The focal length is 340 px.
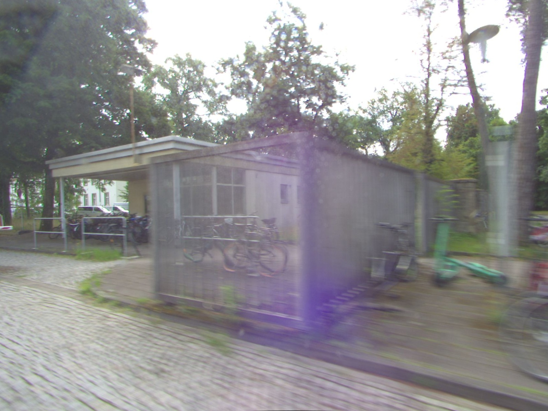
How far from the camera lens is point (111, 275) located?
728cm

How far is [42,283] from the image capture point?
23.5 ft

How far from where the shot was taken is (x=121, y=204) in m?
54.2

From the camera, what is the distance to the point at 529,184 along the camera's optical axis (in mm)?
8304

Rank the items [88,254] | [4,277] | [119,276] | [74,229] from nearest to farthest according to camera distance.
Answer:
[119,276]
[4,277]
[88,254]
[74,229]

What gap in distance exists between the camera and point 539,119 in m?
8.40

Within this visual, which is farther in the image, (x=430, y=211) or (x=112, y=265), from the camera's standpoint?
(x=430, y=211)

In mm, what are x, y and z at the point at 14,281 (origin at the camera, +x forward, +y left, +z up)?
(7533, 5583, -1577)

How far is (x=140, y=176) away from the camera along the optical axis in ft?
60.5

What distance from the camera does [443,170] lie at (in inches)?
957

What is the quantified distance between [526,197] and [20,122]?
19.9 m

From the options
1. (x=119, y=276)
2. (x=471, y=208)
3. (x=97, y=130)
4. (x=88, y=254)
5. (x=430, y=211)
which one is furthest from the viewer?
(x=97, y=130)

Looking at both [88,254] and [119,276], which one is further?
[88,254]

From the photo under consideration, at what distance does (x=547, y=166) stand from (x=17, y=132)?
59.0 metres

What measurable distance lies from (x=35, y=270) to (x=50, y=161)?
10892 millimetres

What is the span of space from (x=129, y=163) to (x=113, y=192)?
5285 centimetres

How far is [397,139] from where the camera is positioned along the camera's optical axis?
24.4 m

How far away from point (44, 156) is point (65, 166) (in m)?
4.43

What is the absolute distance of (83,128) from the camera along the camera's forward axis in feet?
61.7

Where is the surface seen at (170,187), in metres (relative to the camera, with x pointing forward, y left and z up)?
(5.00, 1.49, 0.25)

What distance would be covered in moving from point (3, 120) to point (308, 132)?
63.3 feet

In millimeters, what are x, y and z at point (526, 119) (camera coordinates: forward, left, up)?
(8443, -6569, 2140)

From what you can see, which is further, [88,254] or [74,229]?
[74,229]
